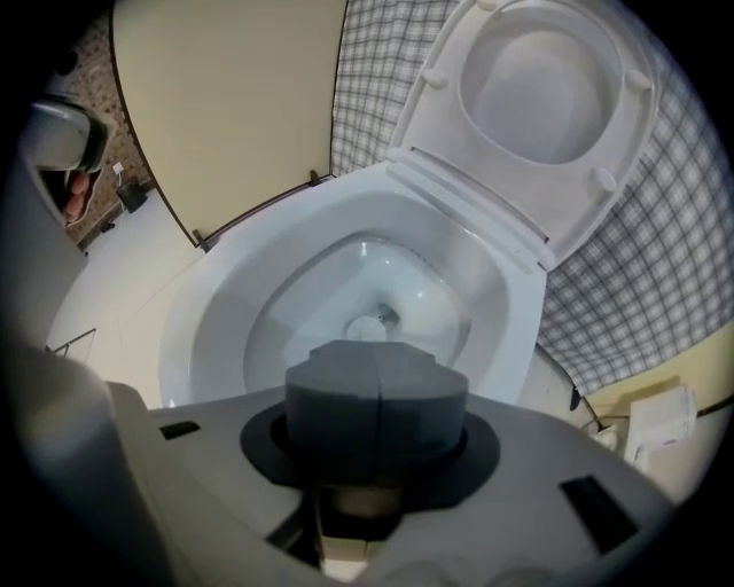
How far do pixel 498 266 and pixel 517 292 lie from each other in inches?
1.80

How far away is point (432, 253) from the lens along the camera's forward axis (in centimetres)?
30.8

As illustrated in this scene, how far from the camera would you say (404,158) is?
0.27 m

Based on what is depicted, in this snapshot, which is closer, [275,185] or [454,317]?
[454,317]

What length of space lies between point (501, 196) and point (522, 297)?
16.8cm

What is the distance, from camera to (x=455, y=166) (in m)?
0.24

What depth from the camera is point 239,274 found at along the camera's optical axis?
14.2 centimetres

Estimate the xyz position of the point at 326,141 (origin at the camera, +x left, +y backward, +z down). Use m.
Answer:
(0.242, -0.779, -0.847)

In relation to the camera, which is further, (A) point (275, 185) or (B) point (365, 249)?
(A) point (275, 185)

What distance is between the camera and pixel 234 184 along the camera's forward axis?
0.57 meters

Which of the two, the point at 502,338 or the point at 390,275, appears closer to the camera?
the point at 502,338

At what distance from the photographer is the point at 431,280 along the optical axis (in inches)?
13.39

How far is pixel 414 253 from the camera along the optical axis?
33.8 centimetres

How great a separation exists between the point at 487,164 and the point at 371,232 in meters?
0.23

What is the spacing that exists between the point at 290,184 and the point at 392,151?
784 mm

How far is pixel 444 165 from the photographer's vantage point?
25.2 cm

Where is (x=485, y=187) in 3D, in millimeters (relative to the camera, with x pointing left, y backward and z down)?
(-194, -230, -174)

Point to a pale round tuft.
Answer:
(367,329)
